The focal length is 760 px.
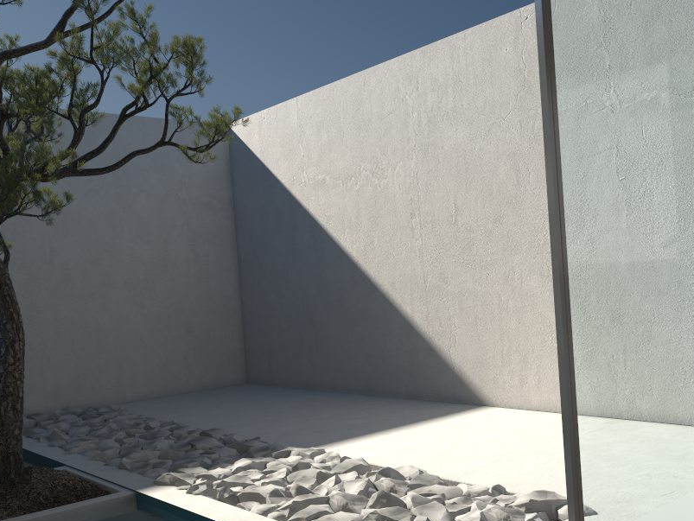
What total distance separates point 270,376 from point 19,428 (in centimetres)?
405

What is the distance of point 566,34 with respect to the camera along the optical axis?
211 cm

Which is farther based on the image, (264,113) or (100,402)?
(264,113)

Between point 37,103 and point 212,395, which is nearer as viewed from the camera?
point 37,103

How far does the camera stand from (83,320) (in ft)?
23.3

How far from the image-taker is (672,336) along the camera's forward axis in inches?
94.0

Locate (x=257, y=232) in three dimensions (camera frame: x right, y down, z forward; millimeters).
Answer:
(-905, -279, 7865)

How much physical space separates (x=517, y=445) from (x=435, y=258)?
2039 mm

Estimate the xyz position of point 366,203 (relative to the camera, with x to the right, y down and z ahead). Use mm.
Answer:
(171, -483, 6539)

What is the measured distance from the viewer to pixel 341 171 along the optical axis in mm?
6787

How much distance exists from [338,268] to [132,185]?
88.2 inches

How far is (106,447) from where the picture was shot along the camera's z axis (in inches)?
197

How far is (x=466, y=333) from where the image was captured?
5.71 meters

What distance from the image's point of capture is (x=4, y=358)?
12.6 feet

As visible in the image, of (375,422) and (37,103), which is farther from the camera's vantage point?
(375,422)

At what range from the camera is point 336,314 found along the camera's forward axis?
6916 millimetres

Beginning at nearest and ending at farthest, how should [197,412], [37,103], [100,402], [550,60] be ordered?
[550,60]
[37,103]
[197,412]
[100,402]

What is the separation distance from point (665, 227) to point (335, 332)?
186 inches

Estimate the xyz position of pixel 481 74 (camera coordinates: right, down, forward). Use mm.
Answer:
(967, -1327, 5523)

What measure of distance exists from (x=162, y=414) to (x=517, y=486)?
150 inches

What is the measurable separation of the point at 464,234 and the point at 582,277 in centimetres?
362

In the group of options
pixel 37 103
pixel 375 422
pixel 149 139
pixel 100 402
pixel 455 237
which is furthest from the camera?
pixel 149 139

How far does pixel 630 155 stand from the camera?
2288mm
